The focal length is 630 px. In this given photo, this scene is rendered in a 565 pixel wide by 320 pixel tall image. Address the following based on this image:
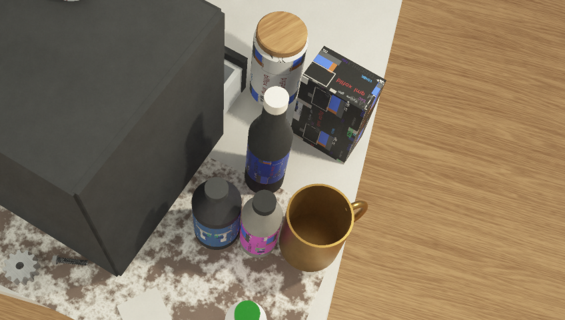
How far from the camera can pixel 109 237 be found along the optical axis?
746 millimetres

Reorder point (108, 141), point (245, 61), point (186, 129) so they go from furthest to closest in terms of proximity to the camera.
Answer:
point (245, 61), point (186, 129), point (108, 141)

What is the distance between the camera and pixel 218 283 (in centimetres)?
87.7

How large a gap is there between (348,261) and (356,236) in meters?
0.07

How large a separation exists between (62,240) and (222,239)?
0.715 feet

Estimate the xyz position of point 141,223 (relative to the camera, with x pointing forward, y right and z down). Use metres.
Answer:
(0.831, -0.187, 0.084)

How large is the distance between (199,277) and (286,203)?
0.554 ft

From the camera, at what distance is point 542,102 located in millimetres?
1819

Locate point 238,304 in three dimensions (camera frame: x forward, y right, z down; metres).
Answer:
(0.721, -0.050, 0.166)

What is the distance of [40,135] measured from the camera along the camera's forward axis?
631mm

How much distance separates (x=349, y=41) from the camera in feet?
3.55

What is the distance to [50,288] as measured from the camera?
2.798 ft

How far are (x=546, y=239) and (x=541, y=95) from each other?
44.7 cm

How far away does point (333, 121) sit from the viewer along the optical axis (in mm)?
893

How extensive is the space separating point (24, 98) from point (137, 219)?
0.749 feet

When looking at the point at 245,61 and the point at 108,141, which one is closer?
the point at 108,141

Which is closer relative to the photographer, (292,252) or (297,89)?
(292,252)

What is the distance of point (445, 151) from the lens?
1717 millimetres

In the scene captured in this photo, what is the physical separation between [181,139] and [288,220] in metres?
0.17

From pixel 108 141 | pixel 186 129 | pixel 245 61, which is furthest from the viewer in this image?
pixel 245 61

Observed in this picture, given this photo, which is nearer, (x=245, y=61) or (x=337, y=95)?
(x=337, y=95)

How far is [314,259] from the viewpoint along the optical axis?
0.84 m

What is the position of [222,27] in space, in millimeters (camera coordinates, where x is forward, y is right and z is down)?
(736, -70, -156)
